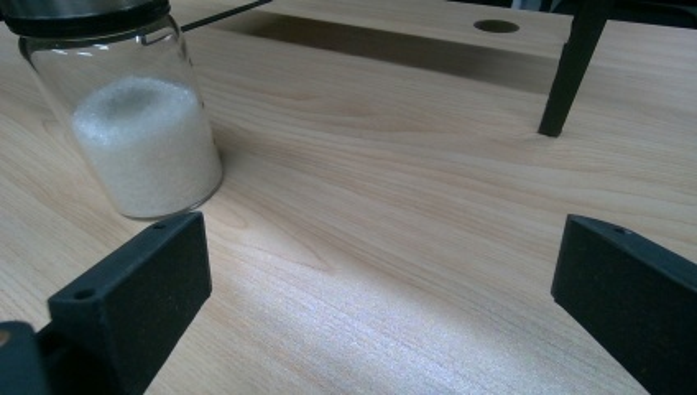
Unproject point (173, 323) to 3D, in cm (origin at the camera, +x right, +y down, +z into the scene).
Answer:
(-3.7, 2.7, 7.5)

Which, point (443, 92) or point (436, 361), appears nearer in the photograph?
point (436, 361)

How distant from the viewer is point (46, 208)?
230mm

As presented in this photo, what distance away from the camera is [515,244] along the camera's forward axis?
0.674 feet

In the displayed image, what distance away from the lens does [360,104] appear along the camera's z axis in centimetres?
33.4

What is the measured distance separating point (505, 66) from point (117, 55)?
14.57 inches

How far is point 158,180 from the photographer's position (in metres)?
0.205

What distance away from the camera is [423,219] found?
221 millimetres

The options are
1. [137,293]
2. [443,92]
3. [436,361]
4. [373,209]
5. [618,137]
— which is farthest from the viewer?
[443,92]

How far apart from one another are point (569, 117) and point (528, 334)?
226 mm

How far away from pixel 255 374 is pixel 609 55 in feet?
1.629

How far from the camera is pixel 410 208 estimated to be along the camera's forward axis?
9.01 inches

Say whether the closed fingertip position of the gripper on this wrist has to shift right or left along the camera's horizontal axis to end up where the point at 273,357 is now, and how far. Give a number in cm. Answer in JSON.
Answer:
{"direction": "left", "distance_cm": 4.2}

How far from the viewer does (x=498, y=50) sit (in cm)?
43.3

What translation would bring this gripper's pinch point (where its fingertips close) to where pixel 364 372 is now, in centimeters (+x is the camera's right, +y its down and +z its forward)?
(-0.2, 6.9, 4.1)

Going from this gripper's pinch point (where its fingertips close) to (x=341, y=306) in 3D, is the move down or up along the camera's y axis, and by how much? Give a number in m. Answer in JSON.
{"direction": "down", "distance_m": 0.048}

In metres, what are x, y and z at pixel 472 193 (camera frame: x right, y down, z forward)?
(0.083, -0.003, 0.239)

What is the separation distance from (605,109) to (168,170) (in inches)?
14.17

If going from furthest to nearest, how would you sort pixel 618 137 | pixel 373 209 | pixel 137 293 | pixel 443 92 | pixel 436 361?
pixel 443 92
pixel 618 137
pixel 373 209
pixel 436 361
pixel 137 293

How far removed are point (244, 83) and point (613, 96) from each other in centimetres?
36.5

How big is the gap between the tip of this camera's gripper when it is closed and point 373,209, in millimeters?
116

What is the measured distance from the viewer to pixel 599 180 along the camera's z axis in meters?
0.247

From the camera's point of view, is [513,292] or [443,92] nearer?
[513,292]

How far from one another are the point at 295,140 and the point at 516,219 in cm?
17.3

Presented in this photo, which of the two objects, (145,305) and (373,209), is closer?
(145,305)

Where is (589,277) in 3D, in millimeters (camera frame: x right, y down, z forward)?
(55, 18, 81)

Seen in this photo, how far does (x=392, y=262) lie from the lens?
197mm
